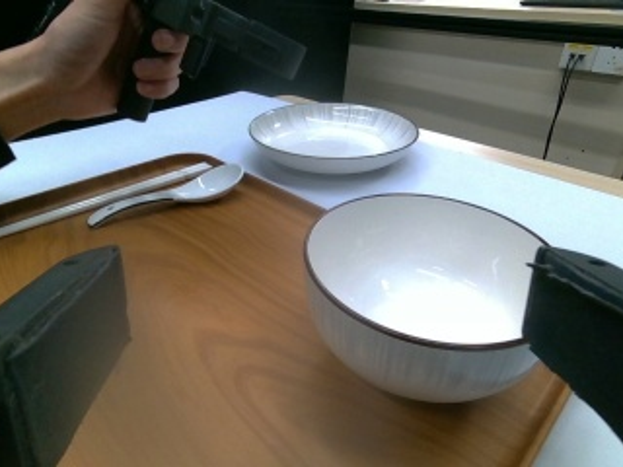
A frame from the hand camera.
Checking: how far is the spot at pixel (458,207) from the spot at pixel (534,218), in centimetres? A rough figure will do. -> 16
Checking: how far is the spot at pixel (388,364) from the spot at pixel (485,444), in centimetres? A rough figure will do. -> 7
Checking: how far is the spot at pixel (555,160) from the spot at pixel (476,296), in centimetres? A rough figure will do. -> 146
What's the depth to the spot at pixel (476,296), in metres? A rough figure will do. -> 0.23
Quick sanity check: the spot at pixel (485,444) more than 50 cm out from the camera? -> No
